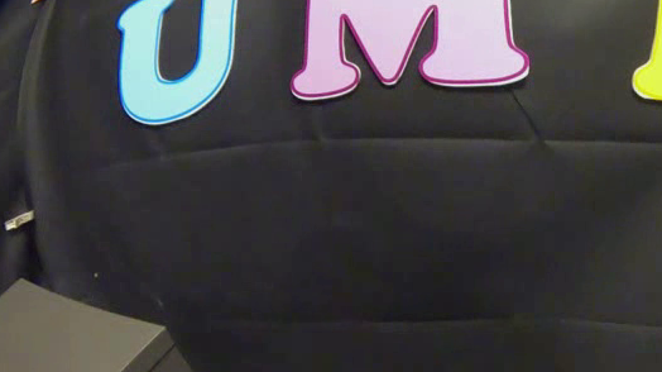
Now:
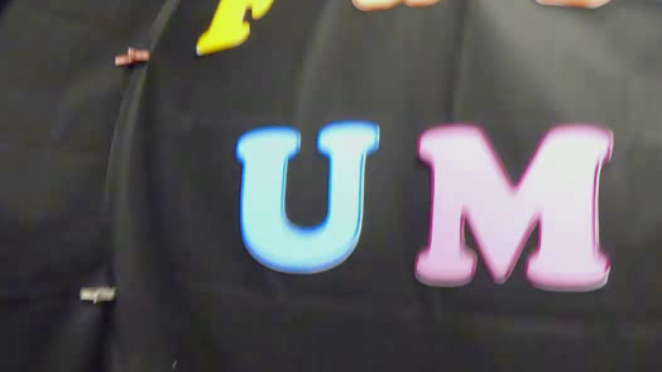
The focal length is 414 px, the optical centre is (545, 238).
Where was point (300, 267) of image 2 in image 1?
[174, 115]
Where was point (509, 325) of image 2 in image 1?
[411, 147]
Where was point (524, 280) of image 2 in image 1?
[420, 79]
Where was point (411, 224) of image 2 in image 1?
[288, 44]
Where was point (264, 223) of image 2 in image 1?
[140, 81]
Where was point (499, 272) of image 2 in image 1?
[388, 74]
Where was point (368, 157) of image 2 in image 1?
out of view
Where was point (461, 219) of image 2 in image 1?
[342, 25]
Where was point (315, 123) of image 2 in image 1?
out of view
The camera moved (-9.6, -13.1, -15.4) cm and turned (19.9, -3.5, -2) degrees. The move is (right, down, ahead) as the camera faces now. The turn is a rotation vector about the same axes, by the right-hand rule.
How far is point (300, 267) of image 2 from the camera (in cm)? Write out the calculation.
Match in image 1: (174, 115)
Lens distortion: too large to triangulate
Depth by eye: about 68.8 cm
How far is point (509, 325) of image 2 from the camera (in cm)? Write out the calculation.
Match in image 1: (411, 147)
Lens distortion: too large to triangulate
Depth by eye: about 74.0 cm
